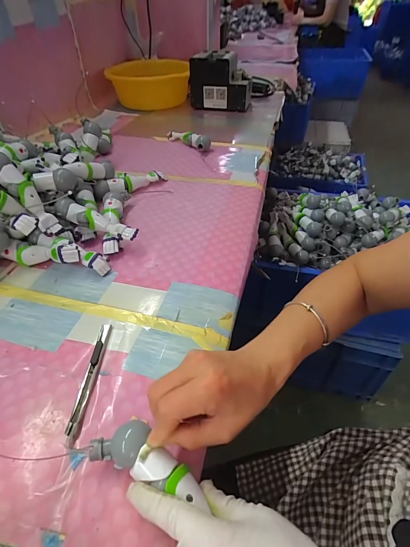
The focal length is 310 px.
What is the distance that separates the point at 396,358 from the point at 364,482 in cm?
64.4

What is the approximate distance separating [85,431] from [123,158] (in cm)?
62.0

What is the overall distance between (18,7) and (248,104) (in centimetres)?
67.2

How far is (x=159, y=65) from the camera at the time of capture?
3.878ft

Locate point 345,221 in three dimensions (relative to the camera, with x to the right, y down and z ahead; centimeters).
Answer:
(36.3, -13.3, 80.1)

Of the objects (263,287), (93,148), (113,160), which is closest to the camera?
(93,148)

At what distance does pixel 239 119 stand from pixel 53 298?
825mm

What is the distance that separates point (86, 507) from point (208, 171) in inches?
23.89

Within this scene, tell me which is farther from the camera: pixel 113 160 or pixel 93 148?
pixel 113 160

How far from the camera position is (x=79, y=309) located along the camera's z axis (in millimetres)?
403

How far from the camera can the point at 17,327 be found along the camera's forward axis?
384 millimetres

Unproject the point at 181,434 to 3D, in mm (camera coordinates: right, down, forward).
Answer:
(-19, 130, 251)

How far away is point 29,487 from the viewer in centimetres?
25.9

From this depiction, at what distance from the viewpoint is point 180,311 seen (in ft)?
1.305

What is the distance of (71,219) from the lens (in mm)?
495

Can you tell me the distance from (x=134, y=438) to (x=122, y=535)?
6.5 cm

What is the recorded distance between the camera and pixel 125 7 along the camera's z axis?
111.9 cm

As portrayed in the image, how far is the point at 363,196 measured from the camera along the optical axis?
972 millimetres

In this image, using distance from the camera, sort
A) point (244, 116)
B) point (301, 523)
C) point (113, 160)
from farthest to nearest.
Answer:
point (244, 116) > point (113, 160) > point (301, 523)

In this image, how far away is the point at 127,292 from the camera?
428mm

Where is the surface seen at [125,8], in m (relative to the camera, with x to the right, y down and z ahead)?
(-0.291, -0.962, 1.133)

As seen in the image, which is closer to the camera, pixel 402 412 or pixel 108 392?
pixel 108 392

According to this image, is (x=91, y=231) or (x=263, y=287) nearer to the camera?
(x=91, y=231)
